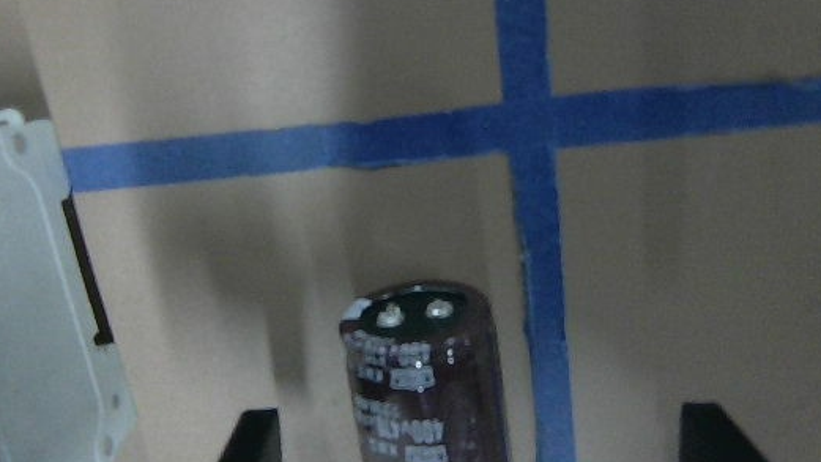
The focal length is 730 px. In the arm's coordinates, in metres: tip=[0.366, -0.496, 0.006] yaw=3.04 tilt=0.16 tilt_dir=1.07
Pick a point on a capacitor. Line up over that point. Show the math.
Capacitor: pixel (429, 420)
Spot straight below the gripper: (475, 430)
Offset right in the image ≈ -0.009 m
Offset up in the image ≈ 0.016 m
Image right, in the arm's axes = (cos(yaw), sin(yaw)) = (cos(3.04), sin(3.04)) = (-0.995, 0.101)
Image up, in the arm's axes = (-sin(yaw), cos(yaw)) = (-0.101, -0.995)
Move = offset right × image right + offset up × image up = -0.009 × (-0.995, 0.101) + 0.016 × (-0.101, -0.995) = (0.007, -0.017) m
New position = tip + move = (0.366, -0.496) + (0.007, -0.017) = (0.373, -0.513) m
Length of the move = √(0.007² + (-0.017)²) = 0.018 m
Lined up before moving (within 0.02 m)? 0.018 < 0.02, so yes
